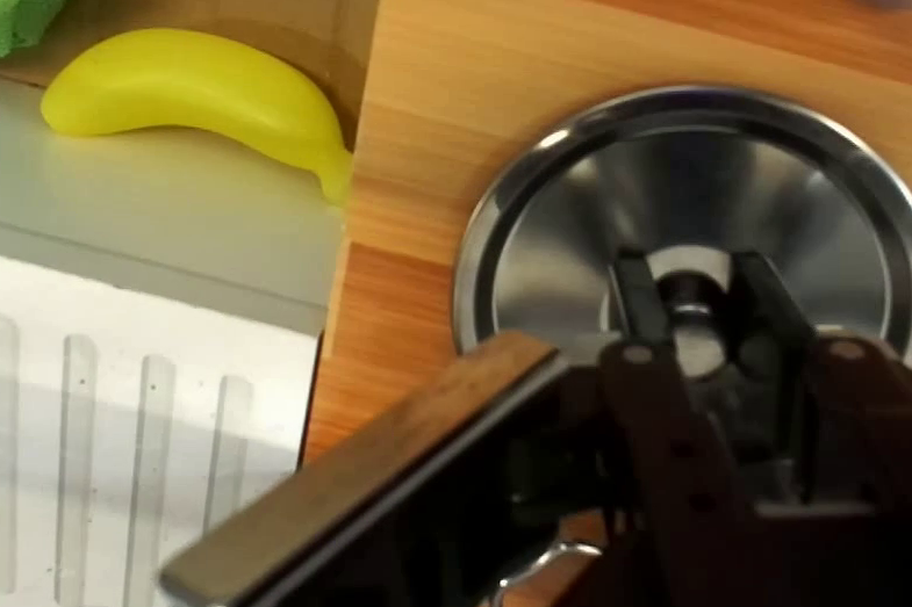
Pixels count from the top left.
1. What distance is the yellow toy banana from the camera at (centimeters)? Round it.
25cm
